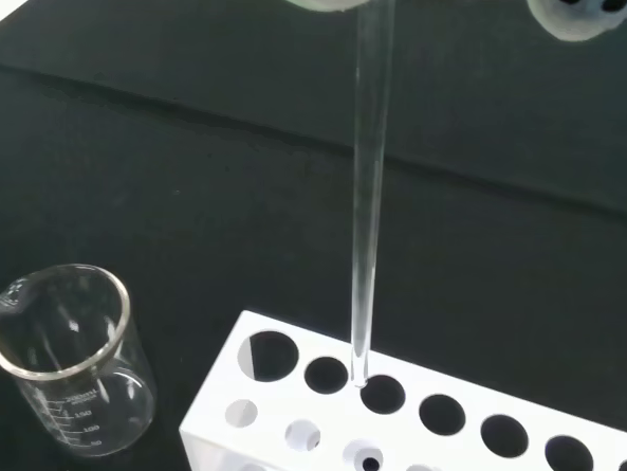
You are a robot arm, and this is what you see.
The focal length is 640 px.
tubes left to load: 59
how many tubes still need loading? There are 59 tubes left to load.
For this image, is the point at (539, 126) less than 30 cm away from the camera? Reply YES or NO. NO.
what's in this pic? A clear glass tube or rod is held upright over a white rack with round holes, with an empty glass beaker off to the left on a dark surface.
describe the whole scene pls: A dark surface with a faint line running across it holds an empty glass beaker at the lower left and a white rack with rows of round holes at the bottom. A long clear glass tube or rod comes down from the top, its lower end at the rack. Pale rounded parts show at the top edge of the frame.
Depth-wise, the white test tube rack at (416, 430) or the point at (167, 55): which comes first? The white test tube rack at (416, 430).
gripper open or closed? Can't tell, jaws mostly out of frame
